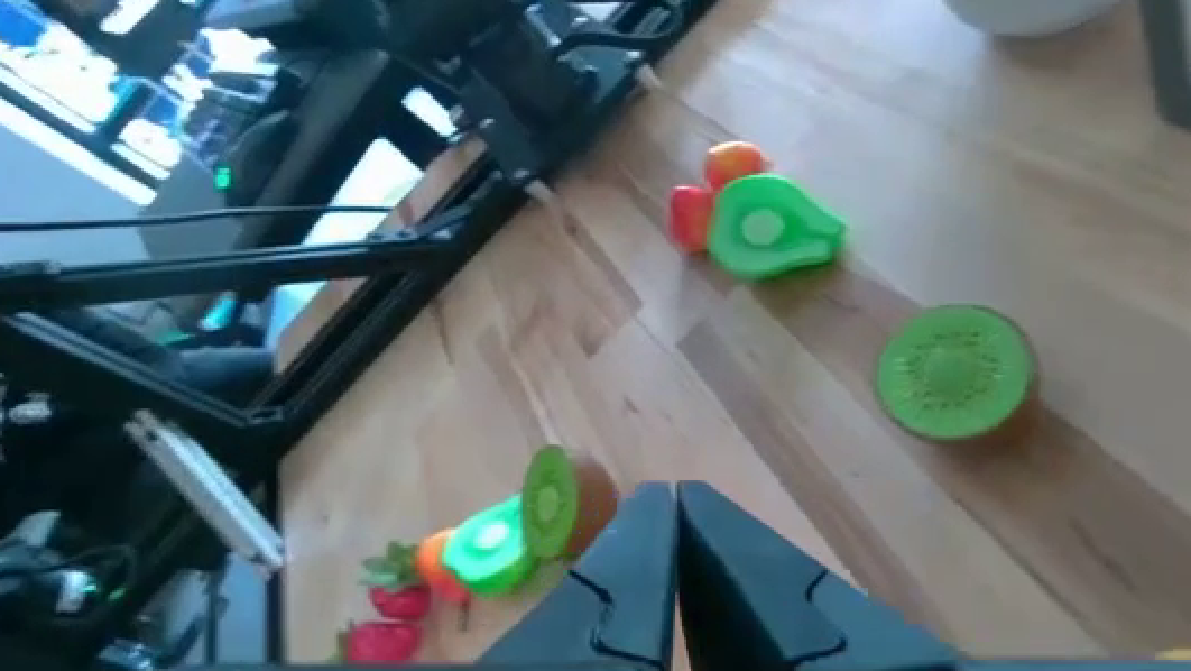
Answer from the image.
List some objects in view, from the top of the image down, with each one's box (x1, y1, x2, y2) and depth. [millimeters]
- red toy fruit piece: [704, 141, 769, 193]; 363 mm
- red toy fruit piece: [668, 186, 715, 254]; 367 mm
- red toy strawberry: [363, 543, 431, 622]; 375 mm
- red toy fruit piece: [368, 586, 431, 622]; 379 mm
- red toy fruit piece: [339, 622, 422, 664]; 371 mm

